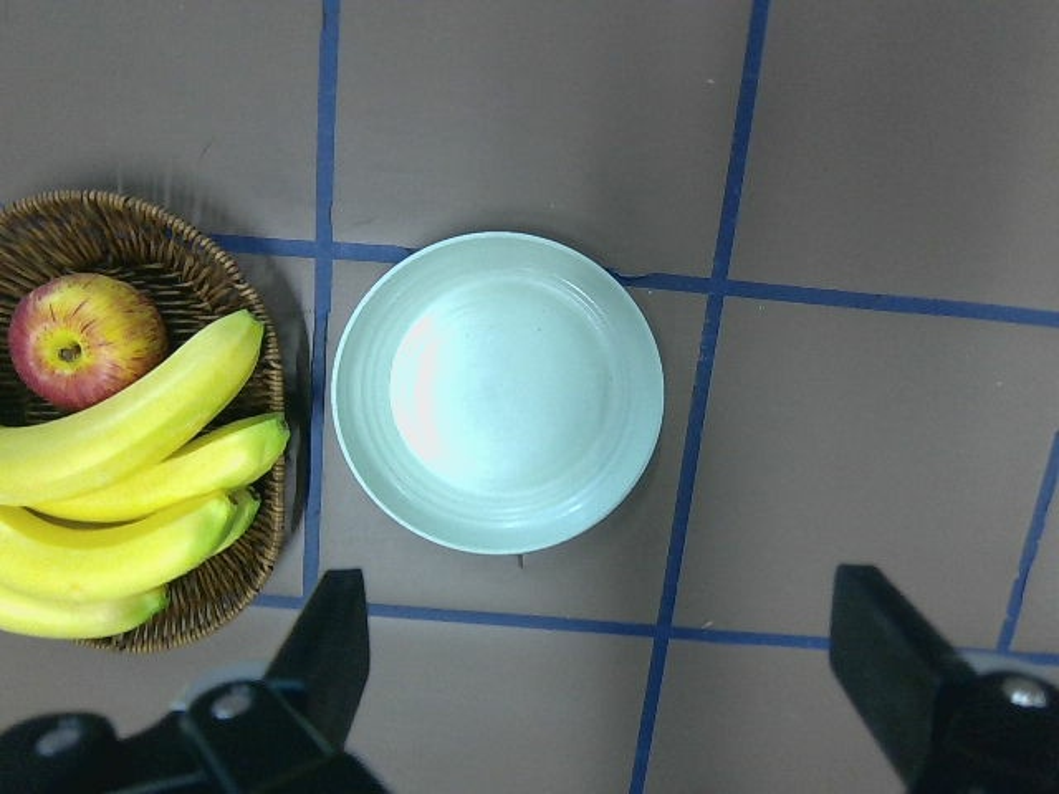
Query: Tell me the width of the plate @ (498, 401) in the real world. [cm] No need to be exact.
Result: 20 centimetres
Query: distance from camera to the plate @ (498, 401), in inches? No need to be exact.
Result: 19 inches
